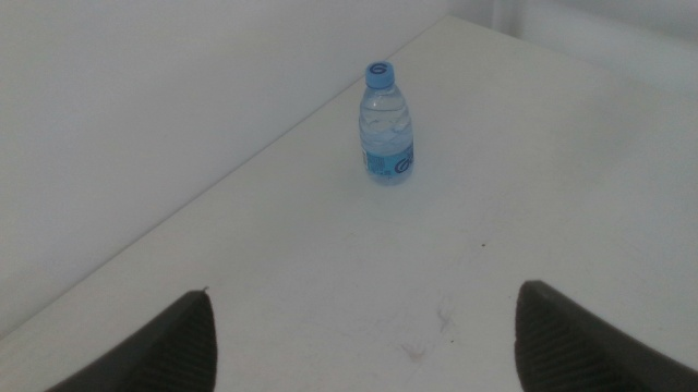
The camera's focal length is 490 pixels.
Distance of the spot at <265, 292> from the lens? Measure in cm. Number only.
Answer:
57.2
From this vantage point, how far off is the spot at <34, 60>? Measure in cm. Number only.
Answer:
46.3
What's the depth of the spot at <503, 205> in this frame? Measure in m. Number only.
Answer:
0.597
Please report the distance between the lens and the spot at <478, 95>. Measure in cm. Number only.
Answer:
72.9
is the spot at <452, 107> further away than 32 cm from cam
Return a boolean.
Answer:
true
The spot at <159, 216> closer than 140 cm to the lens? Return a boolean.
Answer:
true
